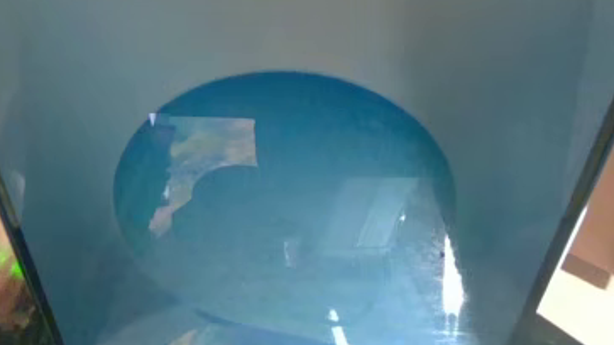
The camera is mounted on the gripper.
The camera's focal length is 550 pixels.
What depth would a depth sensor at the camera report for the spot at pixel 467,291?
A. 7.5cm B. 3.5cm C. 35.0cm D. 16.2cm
A.
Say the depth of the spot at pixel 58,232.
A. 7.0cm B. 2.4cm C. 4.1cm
A.
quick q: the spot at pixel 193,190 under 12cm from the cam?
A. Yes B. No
A.
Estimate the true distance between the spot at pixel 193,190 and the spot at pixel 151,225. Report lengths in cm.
0.8cm.
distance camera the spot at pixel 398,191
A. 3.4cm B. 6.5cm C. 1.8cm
B.
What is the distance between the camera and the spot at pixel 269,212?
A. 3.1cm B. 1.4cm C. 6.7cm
C.
